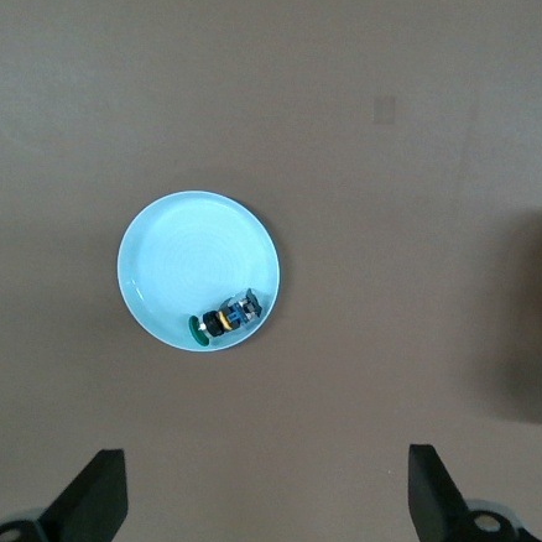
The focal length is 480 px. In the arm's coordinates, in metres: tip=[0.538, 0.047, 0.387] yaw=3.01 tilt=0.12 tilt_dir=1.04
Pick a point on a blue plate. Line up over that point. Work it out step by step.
Blue plate: pixel (196, 248)
Where the gripper would land: (308, 260)
Gap right in the image ≈ -0.127 m
Gap up in the image ≈ 0.016 m
Image right, in the arm's axes = (cos(yaw), sin(yaw)) = (cos(3.01), sin(3.01)) = (-0.991, 0.131)
Image up, in the arm's axes = (-sin(yaw), cos(yaw)) = (-0.131, -0.991)
Move = gap right * image right + gap up * image up = -0.127 * (-0.991, 0.131) + 0.016 * (-0.131, -0.991) = (0.124, -0.032) m
Goal = tip + move = (0.538, 0.047) + (0.124, -0.032) = (0.662, 0.015) m
Length of the move = sqrt(0.124^2 + (-0.032)^2) = 0.128 m
Lined up before moving (within 0.02 m)? 0.128 >= 0.02, so no
